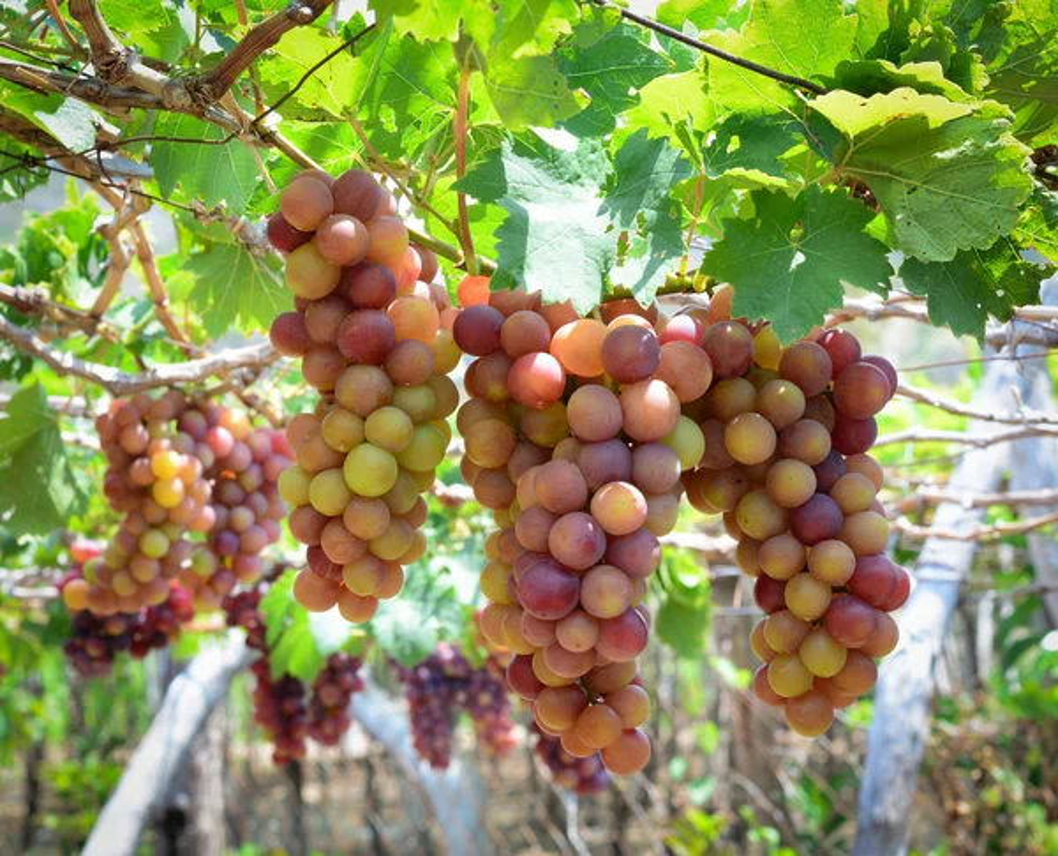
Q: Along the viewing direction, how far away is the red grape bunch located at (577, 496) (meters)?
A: 0.626 meters
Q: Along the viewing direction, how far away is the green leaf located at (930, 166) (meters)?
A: 0.681 meters
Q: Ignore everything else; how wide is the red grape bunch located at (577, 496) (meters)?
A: 0.086 meters
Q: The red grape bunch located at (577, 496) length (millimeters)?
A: 192 millimeters
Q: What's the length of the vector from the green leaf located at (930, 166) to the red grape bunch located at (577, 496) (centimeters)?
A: 22.6 centimeters
